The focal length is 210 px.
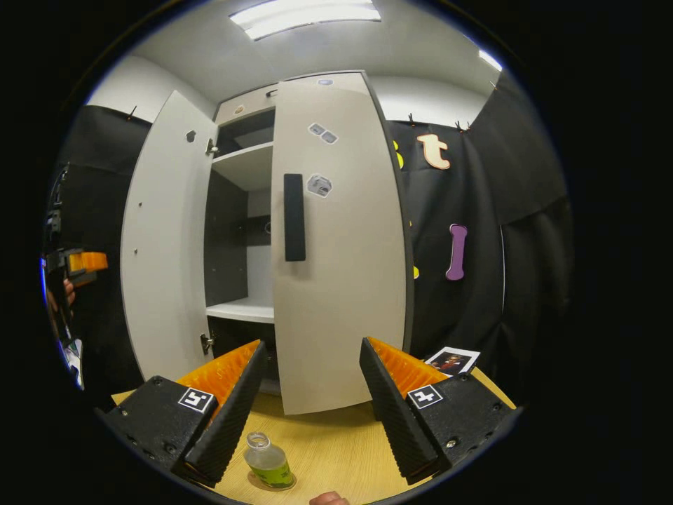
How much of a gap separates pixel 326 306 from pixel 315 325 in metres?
0.038

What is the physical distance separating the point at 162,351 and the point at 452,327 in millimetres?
1138

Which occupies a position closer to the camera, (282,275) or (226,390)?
(226,390)

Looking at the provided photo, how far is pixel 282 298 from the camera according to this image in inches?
11.97

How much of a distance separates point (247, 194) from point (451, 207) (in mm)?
916

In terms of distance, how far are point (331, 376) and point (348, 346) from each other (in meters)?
0.074

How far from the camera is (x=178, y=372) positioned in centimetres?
32.1

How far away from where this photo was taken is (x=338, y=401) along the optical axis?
0.311m

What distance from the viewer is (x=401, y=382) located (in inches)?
3.38

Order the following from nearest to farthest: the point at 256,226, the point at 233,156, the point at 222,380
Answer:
the point at 222,380 → the point at 233,156 → the point at 256,226

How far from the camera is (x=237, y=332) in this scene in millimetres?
621

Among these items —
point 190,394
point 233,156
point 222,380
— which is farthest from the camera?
point 233,156

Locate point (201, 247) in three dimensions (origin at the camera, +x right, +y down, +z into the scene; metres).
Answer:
(-0.370, -0.024, 0.502)

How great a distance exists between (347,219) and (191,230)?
407 millimetres

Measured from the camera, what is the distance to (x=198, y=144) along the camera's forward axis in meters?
0.431

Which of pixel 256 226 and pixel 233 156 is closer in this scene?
pixel 233 156

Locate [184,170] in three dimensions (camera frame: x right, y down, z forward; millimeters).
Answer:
(-381, -258, 399)

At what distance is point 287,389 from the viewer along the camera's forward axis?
0.283 m

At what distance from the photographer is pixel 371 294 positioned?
1.165 feet

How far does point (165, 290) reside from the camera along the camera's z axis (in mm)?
356

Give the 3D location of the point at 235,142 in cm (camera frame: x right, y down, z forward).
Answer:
(-35.5, -48.8, 62.6)

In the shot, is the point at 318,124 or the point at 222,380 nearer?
the point at 222,380

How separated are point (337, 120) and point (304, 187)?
22.2 centimetres
